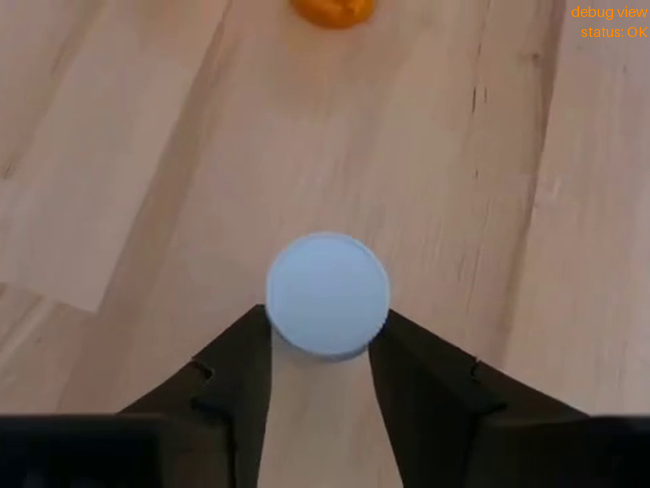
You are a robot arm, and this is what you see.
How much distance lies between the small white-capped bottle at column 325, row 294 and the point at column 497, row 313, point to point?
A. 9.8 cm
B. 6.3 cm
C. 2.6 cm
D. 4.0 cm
A
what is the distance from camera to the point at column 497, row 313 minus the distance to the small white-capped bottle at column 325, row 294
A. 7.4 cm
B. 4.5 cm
A
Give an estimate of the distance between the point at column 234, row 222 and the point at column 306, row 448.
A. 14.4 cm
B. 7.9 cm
B
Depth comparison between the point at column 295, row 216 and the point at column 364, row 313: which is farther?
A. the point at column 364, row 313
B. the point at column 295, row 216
B
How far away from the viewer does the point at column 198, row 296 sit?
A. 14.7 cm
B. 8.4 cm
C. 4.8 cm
A
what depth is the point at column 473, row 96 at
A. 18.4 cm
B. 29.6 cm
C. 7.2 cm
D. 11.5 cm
A
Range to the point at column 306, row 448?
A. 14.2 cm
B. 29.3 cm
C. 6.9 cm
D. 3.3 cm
A
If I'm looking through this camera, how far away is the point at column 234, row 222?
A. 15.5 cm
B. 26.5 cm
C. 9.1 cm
A
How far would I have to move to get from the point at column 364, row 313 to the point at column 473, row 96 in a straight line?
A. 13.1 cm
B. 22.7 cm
A
